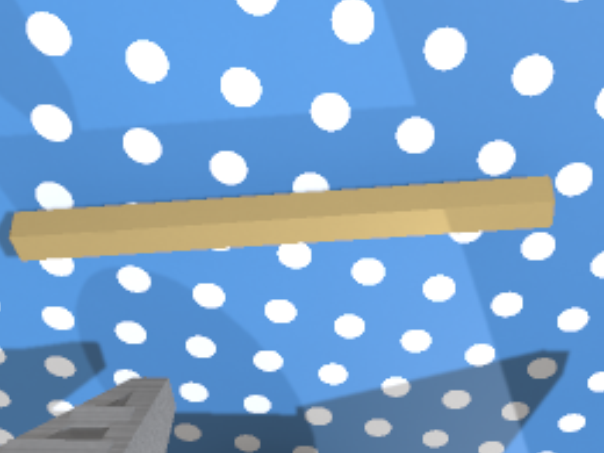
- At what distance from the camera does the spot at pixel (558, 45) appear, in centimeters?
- The spot at pixel (558, 45) sits about 7.2 centimeters away.
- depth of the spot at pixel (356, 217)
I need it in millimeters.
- The depth is 79 millimeters.
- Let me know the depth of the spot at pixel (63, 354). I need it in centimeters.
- About 10.7 centimeters from the camera.
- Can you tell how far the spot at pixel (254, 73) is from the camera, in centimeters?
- About 7.8 centimeters.
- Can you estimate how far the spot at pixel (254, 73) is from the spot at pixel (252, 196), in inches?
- About 0.6 inches, straight-line.
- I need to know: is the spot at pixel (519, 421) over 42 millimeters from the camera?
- Yep
